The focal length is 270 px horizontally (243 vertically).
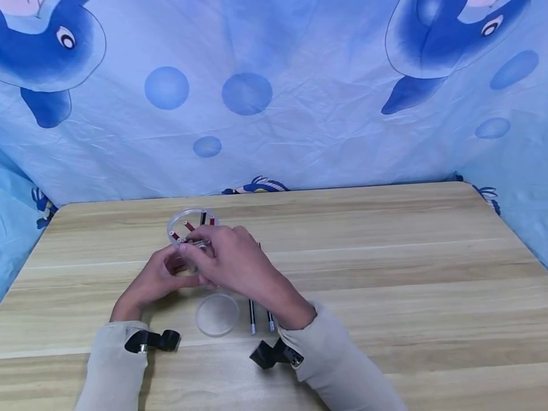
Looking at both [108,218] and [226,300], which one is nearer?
[226,300]

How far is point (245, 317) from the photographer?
0.444 meters

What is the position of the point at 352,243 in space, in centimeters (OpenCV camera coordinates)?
(16.3, 8.9, 56.5)

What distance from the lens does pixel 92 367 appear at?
329 millimetres

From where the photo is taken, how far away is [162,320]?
17.18 inches

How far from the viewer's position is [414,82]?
475mm

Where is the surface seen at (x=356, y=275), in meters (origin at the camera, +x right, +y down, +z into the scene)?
(0.158, 0.149, 0.521)

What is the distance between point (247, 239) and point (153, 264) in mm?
203

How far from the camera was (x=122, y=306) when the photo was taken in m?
0.374

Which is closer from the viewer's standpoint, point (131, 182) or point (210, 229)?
point (210, 229)

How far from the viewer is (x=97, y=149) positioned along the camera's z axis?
496mm

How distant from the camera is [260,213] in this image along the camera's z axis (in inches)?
24.26

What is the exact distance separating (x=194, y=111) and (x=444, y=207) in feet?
1.901

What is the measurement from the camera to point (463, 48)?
444 mm

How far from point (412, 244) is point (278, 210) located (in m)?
0.289

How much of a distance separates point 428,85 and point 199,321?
0.597m

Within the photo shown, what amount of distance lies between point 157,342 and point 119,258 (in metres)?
0.217

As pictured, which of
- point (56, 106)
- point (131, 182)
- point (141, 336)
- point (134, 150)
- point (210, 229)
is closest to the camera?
point (210, 229)

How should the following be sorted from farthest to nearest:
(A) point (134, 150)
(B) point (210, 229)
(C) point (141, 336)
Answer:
(A) point (134, 150) > (C) point (141, 336) > (B) point (210, 229)

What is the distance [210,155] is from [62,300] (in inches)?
15.90

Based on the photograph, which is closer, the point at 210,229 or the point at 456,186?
the point at 210,229

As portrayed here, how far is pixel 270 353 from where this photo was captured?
0.311 meters

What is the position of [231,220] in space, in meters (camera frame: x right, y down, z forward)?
(-0.096, 0.036, 0.590)
